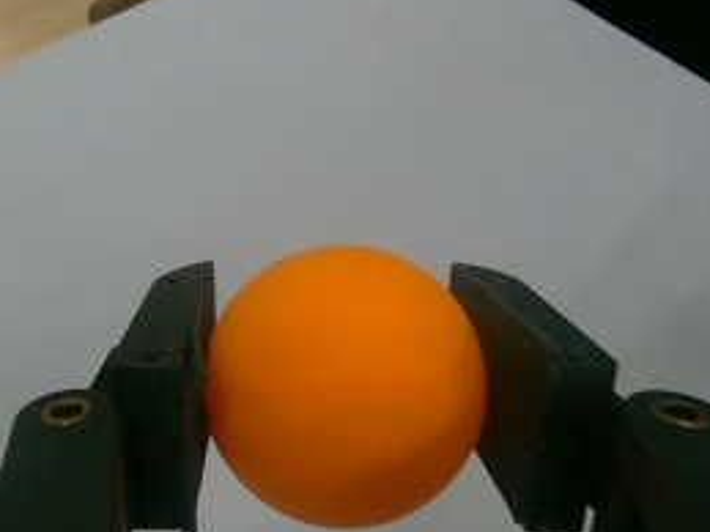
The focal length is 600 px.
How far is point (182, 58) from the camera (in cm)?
32.9
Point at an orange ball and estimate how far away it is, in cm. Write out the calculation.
Position in the image: (365, 448)
Edge pixels: (206, 388), (483, 388)
Span in the image = 483 - 206 = 277 px
Physical span ≈ 4.0 cm
Distance = focal length × physical span / span in the image = 600 × 4.0 / 277 = 8.7 cm
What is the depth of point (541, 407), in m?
0.076
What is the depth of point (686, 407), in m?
0.071
